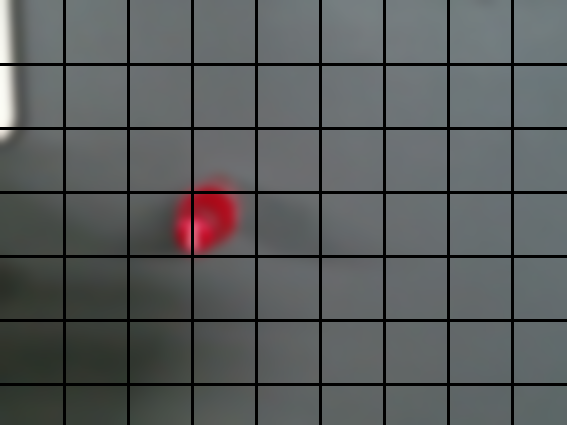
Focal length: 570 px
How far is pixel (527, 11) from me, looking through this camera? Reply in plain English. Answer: Roughly 57.4 centimetres from the viewpoint.
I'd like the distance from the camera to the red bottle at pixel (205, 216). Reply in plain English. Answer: The camera is 41.4 centimetres from the red bottle at pixel (205, 216).
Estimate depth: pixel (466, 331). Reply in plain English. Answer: 62.4 centimetres.
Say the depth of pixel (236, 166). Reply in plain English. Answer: Around 59.1 centimetres.
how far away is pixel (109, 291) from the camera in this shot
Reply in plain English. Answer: 60.9 centimetres, roughly.
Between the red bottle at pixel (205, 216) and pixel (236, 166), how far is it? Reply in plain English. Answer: Somewhere around 18.4 centimetres.
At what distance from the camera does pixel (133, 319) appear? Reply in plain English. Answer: It's about 61.5 centimetres away.
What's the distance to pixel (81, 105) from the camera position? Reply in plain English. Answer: Somewhere near 57.8 centimetres.
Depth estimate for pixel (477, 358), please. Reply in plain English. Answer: I'd estimate 62.9 centimetres.
